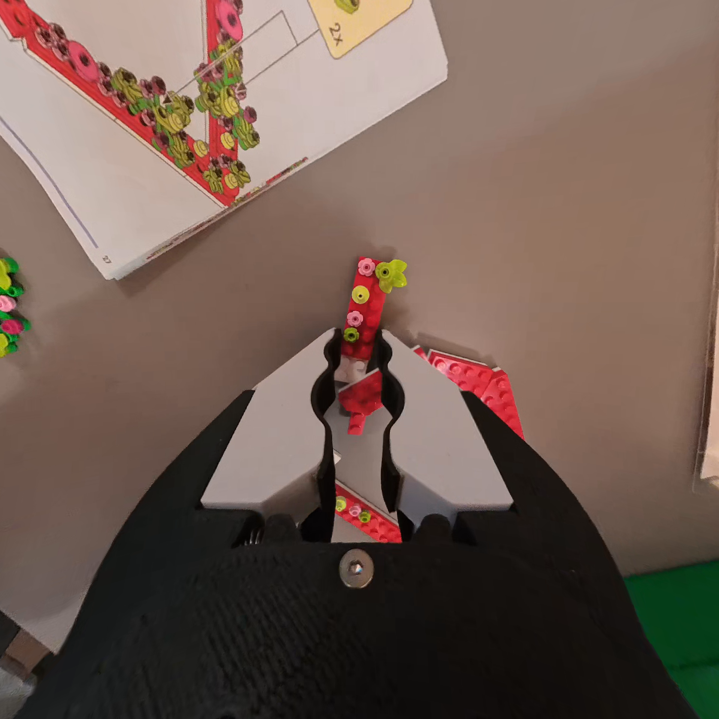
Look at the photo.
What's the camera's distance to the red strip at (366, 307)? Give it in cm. 14.3 cm
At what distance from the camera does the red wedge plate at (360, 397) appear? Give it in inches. 6.0 in
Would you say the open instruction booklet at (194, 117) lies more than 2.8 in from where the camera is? Yes
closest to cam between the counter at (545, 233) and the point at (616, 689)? The point at (616, 689)
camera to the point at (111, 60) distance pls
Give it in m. 0.114 m
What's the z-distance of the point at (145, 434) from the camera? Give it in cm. 17.7 cm
